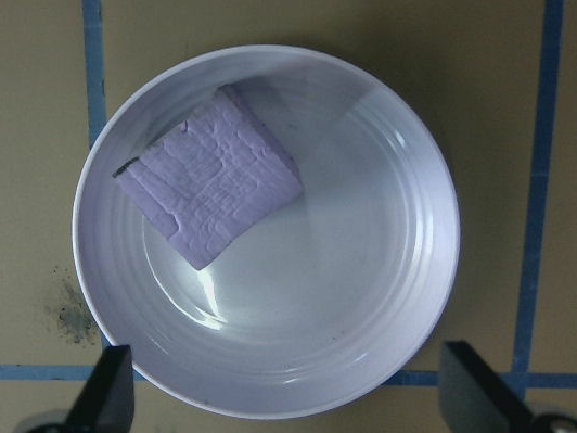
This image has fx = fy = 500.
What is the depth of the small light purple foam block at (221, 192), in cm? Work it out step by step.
Physical size: about 5.6 cm
Opposite edges: (171, 129), (249, 228)
Apparent size = sqrt((249 - 171)^2 + (228 - 129)^2) = 126 px
Depth = focal length * physical size / apparent size = 500 * 5.6 / 126 = 22.2 cm
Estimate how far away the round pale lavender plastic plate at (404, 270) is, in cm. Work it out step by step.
Physical size: about 19.7 cm
Opposite edges: (72, 232), (459, 232)
Apparent size = 459 - 72 = 387 px
Depth = focal length * physical size / apparent size = 500 * 19.7 / 387 = 25.5 cm
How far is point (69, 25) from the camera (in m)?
0.268
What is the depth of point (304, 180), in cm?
27.3
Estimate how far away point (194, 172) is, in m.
0.221
